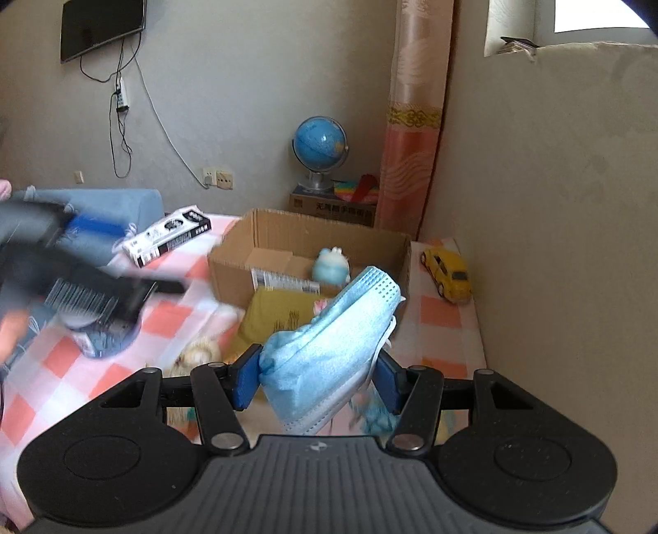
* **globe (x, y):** (321, 142)
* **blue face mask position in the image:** (333, 349)
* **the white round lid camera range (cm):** no white round lid in view
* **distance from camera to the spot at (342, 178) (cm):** 125.1
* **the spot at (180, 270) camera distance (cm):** 42.1
